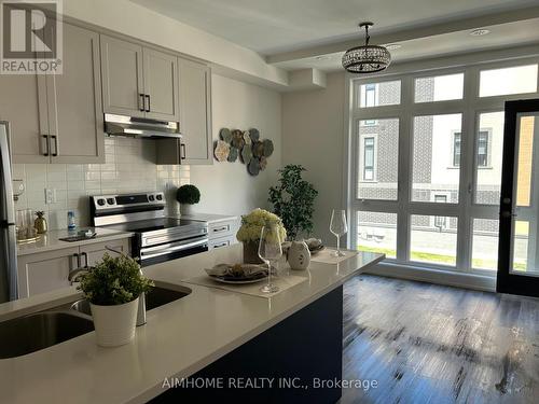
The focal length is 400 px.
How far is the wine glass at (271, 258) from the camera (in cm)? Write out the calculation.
Endpoints: (270, 225), (270, 293)
True size ~ 27.5 cm
Apparent size = 293 - 225 = 68 px
Distance = focal length * true size / apparent size = 400 * 27.5 / 68 = 161.8 cm
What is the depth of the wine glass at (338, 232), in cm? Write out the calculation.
Endpoints: (338, 209), (338, 257)
True size ~ 26.5 cm
Apparent size = 257 - 209 = 48 px
Distance = focal length * true size / apparent size = 400 * 26.5 / 48 = 220.8 cm
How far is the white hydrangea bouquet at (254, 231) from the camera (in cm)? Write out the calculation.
Endpoints: (259, 208), (259, 263)
True size ~ 27.9 cm
Apparent size = 263 - 208 = 55 px
Distance = focal length * true size / apparent size = 400 * 27.9 / 55 = 202.9 cm
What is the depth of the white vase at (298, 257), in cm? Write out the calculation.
Endpoints: (298, 240), (298, 270)
True size ~ 15.1 cm
Apparent size = 270 - 240 = 30 px
Distance = focal length * true size / apparent size = 400 * 15.1 / 30 = 201.3 cm
